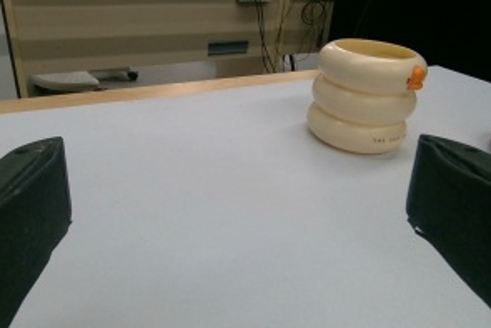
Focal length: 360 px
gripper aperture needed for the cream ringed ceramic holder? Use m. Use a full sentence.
From the image, the width of the cream ringed ceramic holder is estimated at 0.095 metres.

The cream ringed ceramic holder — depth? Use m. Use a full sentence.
From the viewpoint of this photo, the cream ringed ceramic holder is 0.331 metres away.

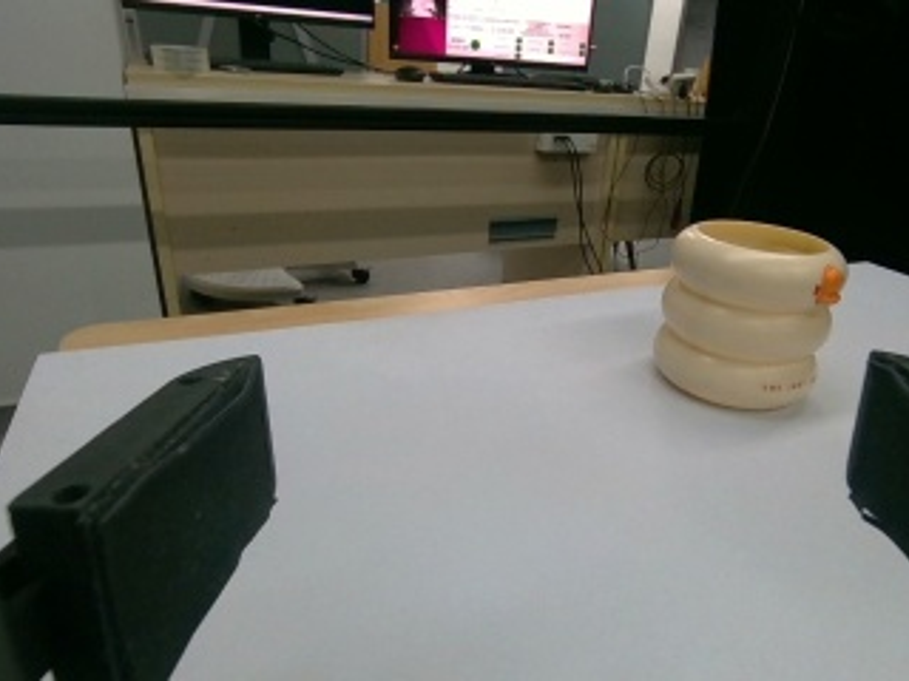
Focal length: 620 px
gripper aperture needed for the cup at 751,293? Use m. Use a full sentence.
From the image, the width of the cup at 751,293 is estimated at 0.098 metres.

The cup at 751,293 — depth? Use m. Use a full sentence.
From the viewpoint of this photo, the cup at 751,293 is 0.345 metres away.

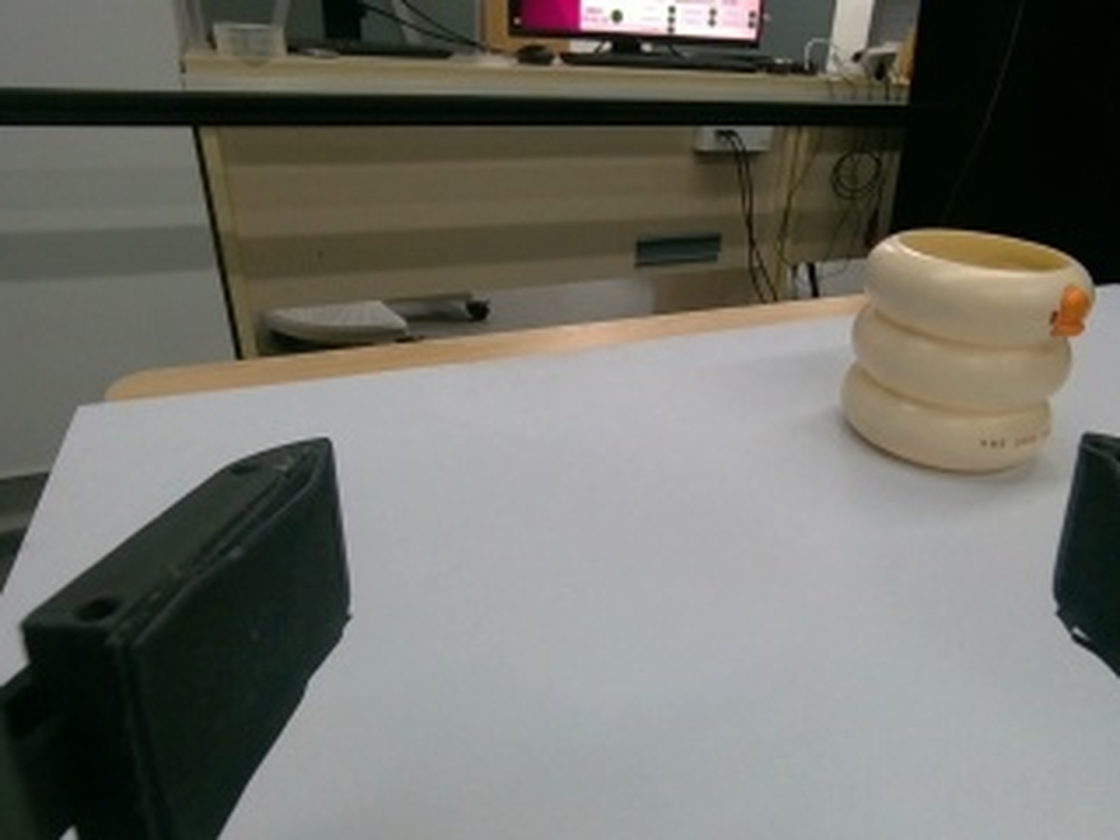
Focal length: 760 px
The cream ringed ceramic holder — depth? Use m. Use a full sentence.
From the viewpoint of this photo, the cream ringed ceramic holder is 0.326 metres away.

